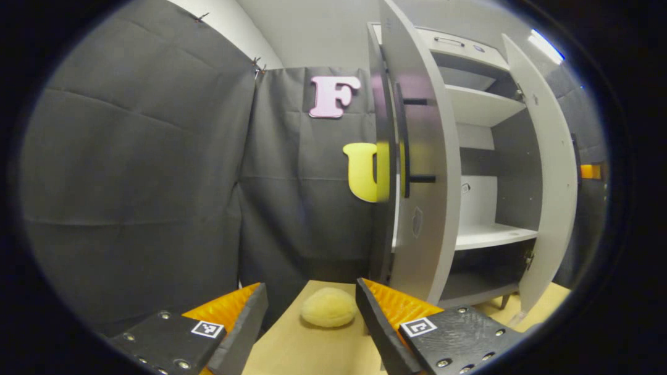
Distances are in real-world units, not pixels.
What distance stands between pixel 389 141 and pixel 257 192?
75.9 centimetres

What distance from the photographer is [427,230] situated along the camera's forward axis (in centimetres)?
22.0

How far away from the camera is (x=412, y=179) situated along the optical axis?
20.5cm

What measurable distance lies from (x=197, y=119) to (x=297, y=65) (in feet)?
10.010

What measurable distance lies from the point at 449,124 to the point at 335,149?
85.6cm

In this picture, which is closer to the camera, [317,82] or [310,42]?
[317,82]

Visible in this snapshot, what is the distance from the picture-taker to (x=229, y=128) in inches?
35.64

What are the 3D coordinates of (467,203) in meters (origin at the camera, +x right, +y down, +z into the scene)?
(0.563, 0.077, 0.683)

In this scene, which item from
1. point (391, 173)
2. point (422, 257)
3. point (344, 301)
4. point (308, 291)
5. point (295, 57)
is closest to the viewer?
point (422, 257)

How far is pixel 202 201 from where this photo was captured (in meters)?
0.722

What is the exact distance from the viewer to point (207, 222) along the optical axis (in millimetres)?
741

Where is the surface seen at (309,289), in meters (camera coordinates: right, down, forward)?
(-0.103, 0.557, 0.828)

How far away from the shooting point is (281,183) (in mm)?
979

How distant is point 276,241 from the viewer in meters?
0.964

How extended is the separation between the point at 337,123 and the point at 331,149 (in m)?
0.178

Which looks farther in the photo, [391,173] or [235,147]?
[235,147]

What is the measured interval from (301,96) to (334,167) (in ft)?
1.830

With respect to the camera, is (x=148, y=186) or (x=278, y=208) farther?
(x=278, y=208)

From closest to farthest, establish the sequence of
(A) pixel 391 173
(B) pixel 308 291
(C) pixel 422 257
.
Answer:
(C) pixel 422 257 < (A) pixel 391 173 < (B) pixel 308 291

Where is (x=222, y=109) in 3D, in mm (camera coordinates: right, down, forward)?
(-574, -471, 839)

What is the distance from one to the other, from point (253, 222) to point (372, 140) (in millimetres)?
793

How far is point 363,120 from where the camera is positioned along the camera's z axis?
40.65 inches

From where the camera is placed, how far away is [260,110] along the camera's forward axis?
1059mm
